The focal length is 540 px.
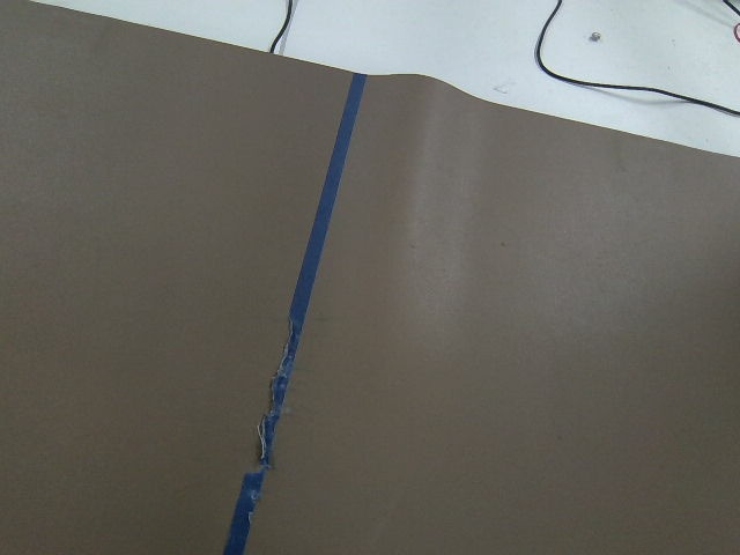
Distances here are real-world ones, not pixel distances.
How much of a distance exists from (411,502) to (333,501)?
0.042 m

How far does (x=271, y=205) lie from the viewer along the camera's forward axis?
0.354 meters

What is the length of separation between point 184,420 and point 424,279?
6.49 inches

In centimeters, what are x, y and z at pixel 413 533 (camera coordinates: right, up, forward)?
(2.3, -13.5, 28.7)

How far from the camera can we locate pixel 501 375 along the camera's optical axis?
0.324 metres

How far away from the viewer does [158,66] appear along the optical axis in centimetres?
38.9

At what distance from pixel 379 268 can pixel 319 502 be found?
0.465 ft

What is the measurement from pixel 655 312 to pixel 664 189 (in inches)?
3.90

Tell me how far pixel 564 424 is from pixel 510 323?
0.067 meters

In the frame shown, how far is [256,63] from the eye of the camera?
15.69 inches

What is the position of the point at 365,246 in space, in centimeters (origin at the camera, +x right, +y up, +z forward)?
(-0.3, 2.2, 34.9)

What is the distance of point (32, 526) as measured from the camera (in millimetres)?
271

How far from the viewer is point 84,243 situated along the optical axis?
1.090ft

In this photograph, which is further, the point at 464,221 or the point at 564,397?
the point at 464,221

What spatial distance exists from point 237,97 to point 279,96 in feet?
0.096

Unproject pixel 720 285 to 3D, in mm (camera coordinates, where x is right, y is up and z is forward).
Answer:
(237, -3, 362)

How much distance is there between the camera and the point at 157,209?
0.345 meters

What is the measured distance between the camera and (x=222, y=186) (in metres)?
0.356

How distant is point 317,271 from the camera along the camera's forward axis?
339mm
